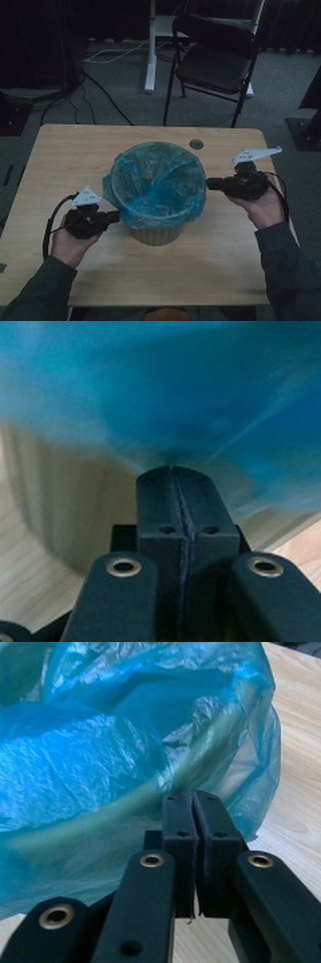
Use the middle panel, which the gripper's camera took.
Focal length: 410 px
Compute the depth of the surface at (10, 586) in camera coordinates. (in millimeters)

Close to 193 millimeters.

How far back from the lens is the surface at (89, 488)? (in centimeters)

It's 14.5 centimeters away.

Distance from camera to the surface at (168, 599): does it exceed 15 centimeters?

no

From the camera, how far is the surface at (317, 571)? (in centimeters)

24.5 centimeters.

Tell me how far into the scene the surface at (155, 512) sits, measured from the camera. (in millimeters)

Roughly 87 millimeters from the viewpoint.

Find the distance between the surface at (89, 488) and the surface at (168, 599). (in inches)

That's roughly 2.8 inches.

